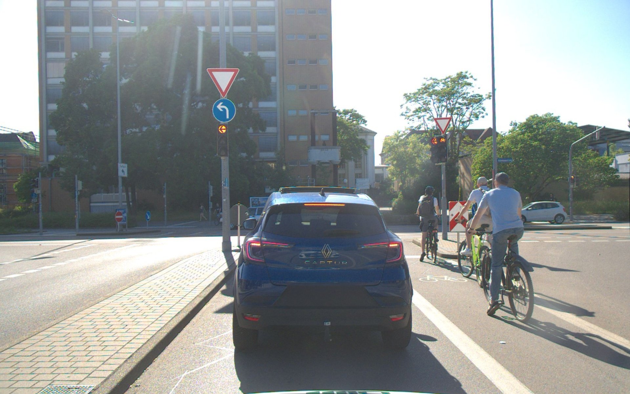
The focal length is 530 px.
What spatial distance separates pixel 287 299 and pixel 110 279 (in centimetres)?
639

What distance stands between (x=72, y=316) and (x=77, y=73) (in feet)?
163

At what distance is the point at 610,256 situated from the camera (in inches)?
516

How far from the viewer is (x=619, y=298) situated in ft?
26.7

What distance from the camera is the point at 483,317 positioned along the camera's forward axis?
6.87 m

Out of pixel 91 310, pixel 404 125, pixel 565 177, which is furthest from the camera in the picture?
pixel 404 125

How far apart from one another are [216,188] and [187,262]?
42889 millimetres

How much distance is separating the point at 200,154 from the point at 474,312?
4740 cm

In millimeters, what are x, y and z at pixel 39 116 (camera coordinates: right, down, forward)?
(-40994, -10787, 77479)

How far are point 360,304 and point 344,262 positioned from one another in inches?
15.2

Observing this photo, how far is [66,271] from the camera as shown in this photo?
1161 cm

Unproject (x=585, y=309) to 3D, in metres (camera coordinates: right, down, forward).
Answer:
(3.66, 1.52, 7.31)

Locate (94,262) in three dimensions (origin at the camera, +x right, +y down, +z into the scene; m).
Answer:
(-5.60, 1.63, 13.15)

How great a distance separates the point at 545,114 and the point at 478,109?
87.1 feet

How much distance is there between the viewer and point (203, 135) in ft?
169

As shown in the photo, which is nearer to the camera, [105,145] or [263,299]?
[263,299]

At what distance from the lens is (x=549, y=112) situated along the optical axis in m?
47.5

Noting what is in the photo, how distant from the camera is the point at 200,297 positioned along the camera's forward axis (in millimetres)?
7391

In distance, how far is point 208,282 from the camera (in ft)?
28.6

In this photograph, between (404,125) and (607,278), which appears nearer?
(607,278)

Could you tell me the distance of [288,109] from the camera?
7957cm

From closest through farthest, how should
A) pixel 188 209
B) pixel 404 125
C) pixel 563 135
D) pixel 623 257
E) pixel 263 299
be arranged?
pixel 263 299 → pixel 623 257 → pixel 563 135 → pixel 188 209 → pixel 404 125

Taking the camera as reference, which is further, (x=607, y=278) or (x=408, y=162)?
(x=408, y=162)
